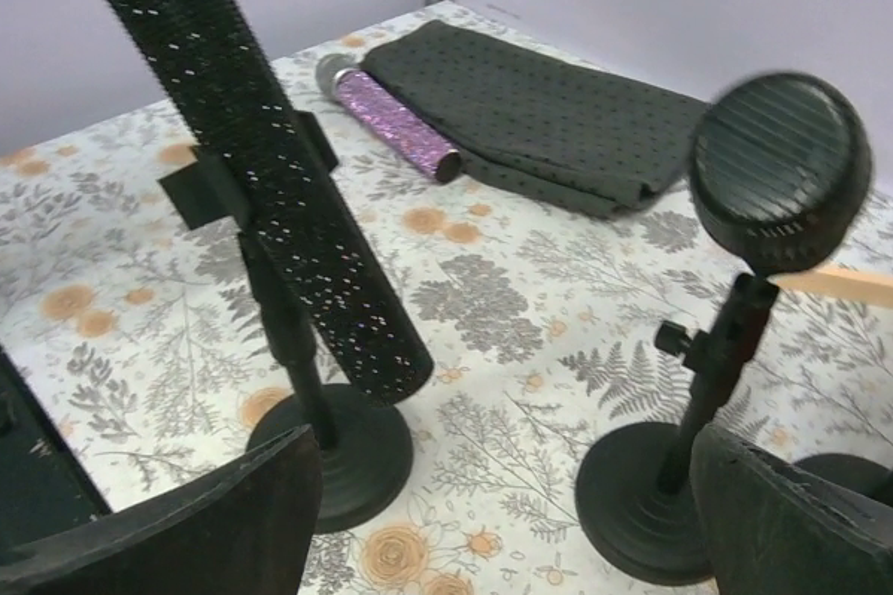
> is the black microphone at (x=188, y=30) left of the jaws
yes
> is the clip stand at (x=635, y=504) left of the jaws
no
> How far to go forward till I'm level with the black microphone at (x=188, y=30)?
Looks like 5.6 inches.
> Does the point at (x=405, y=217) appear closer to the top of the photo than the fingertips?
Yes.
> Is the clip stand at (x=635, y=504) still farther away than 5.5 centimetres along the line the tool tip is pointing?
yes
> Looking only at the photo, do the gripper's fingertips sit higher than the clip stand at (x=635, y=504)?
Yes.
